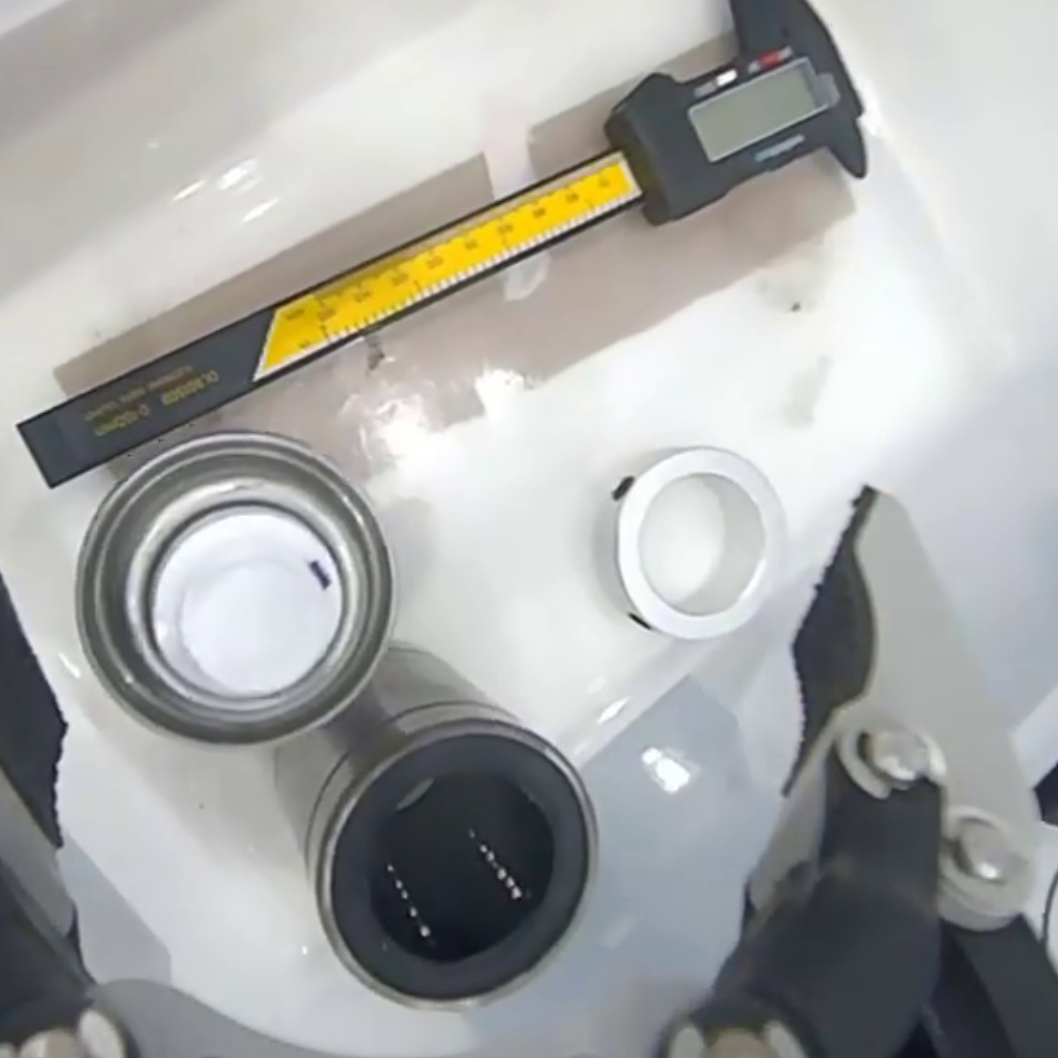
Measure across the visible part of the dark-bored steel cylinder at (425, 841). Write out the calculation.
Real size ≈ 4.7 cm
Endpoints: (327, 931), (539, 738)
Size in the image = √((539 − 327)² + (931 − 738)²) = 287 px
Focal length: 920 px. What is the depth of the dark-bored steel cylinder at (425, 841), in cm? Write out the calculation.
Distance from the camera = focal length × real size / size in the image = 920 × 4.7 / 287 = 15.1 cm
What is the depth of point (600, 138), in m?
0.241
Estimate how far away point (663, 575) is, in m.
0.246
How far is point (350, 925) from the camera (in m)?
0.150
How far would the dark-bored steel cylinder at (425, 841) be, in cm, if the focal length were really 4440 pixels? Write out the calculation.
Distance from the camera = focal length × real size / size in the image = 4440 × 4.7 / 287 = 72.7 cm
